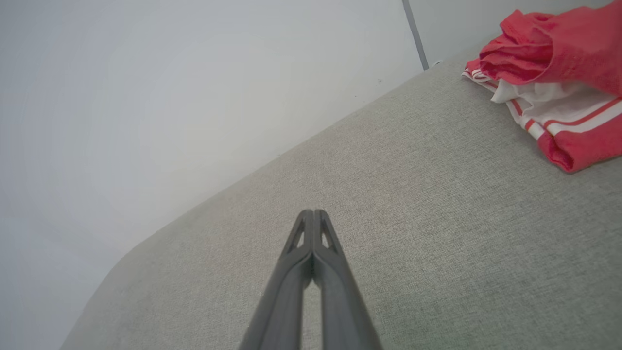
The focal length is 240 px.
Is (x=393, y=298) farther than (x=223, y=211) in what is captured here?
No

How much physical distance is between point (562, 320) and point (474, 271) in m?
0.043

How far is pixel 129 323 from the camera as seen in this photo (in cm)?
31.8

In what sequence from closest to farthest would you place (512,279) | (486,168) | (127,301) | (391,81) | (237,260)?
(512,279)
(486,168)
(237,260)
(127,301)
(391,81)

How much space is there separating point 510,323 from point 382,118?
0.251 meters

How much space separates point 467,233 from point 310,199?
0.156 m

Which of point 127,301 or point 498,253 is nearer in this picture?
point 498,253

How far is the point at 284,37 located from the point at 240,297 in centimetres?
49.4

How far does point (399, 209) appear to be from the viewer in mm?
200

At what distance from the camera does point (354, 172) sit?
0.868 ft

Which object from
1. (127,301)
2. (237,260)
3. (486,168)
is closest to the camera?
(486,168)

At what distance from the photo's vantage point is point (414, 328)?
0.141m

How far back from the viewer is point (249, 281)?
0.787 feet

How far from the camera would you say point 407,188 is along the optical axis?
0.689 ft

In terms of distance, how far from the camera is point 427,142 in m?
0.237

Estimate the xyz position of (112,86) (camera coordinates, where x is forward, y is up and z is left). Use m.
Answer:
(0.494, 0.186, 0.418)

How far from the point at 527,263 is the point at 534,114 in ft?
0.384

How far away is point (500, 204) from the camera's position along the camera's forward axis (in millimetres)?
159

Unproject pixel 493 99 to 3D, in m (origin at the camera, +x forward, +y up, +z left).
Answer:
(0.220, 0.071, -0.172)

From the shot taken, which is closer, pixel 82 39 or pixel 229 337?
pixel 229 337

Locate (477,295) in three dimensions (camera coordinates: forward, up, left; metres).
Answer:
(0.134, -0.069, -0.096)

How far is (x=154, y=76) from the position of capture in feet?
1.645

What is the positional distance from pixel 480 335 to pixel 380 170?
151mm
